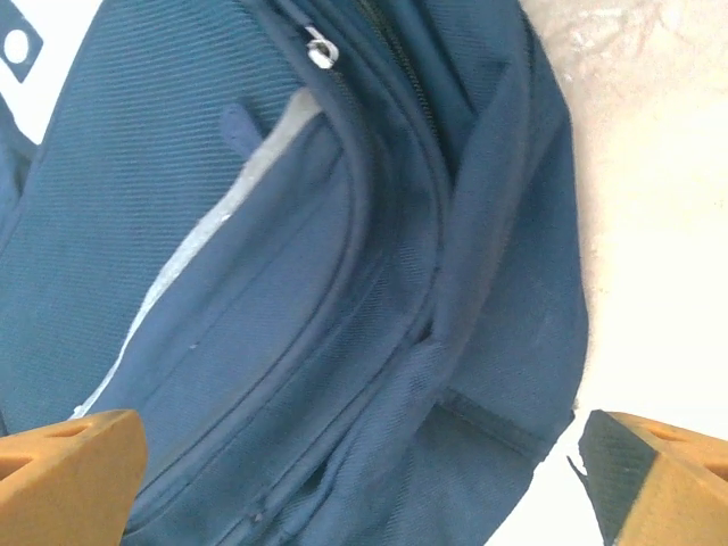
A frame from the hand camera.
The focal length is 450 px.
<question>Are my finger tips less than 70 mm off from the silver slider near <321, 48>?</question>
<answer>No</answer>
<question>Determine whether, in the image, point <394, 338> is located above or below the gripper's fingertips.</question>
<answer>Above</answer>
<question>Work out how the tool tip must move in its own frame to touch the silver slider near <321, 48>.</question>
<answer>Left: 14 mm; up: 72 mm; forward: 82 mm</answer>
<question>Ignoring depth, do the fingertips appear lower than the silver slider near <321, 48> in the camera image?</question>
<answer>Yes</answer>
